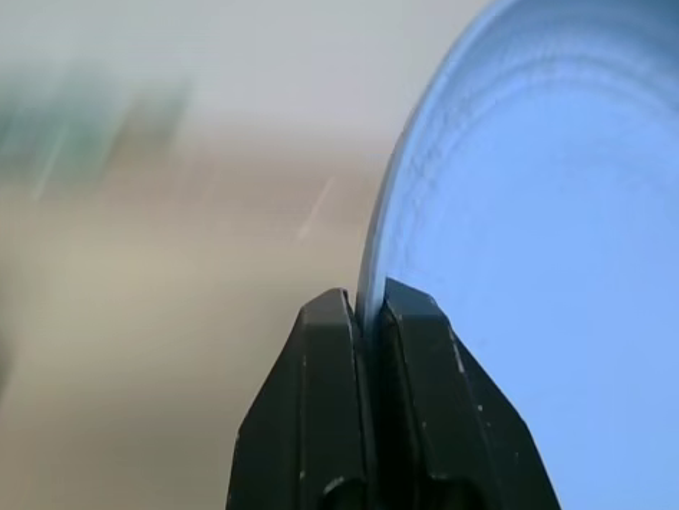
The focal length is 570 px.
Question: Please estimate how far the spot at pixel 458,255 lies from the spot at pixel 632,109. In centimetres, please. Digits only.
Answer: 7.7

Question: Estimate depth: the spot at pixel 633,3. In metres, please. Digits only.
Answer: 0.150

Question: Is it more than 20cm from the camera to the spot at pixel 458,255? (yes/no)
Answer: no

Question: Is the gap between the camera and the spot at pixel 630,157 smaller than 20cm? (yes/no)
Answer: yes

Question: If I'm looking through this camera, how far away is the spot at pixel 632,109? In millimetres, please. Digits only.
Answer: 162

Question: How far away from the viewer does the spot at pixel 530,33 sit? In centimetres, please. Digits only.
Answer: 13.6

